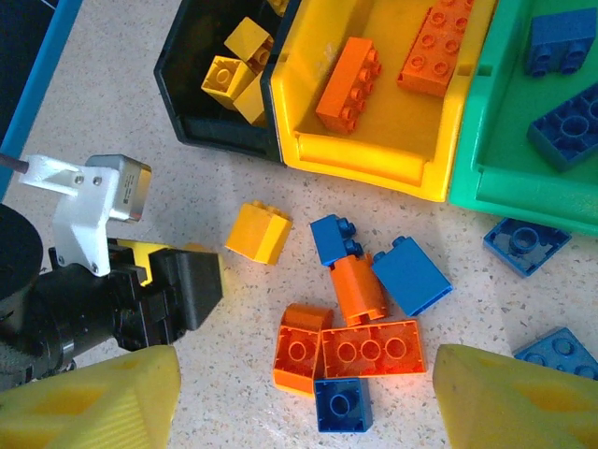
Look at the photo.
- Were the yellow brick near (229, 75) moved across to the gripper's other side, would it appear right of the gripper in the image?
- Yes.
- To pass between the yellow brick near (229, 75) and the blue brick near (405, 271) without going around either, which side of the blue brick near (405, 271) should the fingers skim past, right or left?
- Left.
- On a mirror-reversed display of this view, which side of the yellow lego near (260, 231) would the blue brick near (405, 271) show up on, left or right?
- Left.
